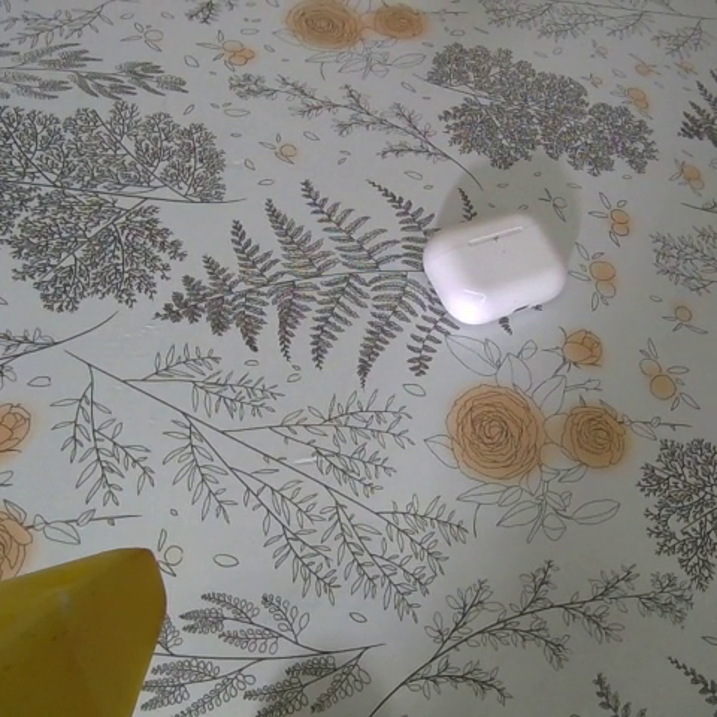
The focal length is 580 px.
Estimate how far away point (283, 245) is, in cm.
24.7
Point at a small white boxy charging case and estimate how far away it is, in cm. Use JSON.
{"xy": [493, 268], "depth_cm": 23.8}
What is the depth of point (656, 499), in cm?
23.1
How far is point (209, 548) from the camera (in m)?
0.19
